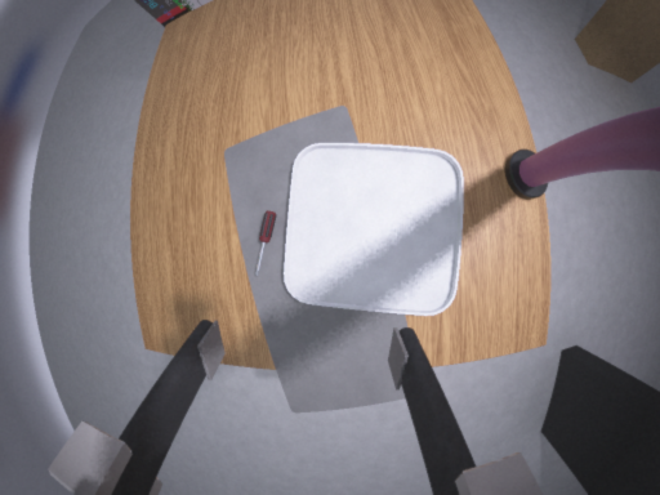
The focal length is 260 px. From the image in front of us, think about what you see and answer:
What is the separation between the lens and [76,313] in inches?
57.62

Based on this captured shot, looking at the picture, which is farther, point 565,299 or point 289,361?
point 565,299

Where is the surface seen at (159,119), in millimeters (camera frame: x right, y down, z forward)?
(-436, -327, 499)

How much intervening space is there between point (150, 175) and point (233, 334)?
1.392ft

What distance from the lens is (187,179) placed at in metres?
0.477

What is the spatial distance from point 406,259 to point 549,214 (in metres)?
1.012

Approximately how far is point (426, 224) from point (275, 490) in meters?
1.863

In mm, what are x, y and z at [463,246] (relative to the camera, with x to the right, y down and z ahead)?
(219, -1, 385)

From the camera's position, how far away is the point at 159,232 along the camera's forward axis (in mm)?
493

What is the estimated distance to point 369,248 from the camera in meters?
0.408

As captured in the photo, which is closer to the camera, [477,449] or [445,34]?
[445,34]

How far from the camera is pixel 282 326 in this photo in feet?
1.438

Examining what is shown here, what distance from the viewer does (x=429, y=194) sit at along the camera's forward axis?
1.277 feet

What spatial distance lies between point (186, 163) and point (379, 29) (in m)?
0.508

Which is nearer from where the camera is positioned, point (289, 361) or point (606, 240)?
point (289, 361)

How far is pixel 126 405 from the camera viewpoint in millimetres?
1358

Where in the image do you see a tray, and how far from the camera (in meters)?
[374, 228], 0.406 meters

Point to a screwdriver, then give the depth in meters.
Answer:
[266,233], 0.421 meters

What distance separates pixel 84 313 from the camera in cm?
142.7
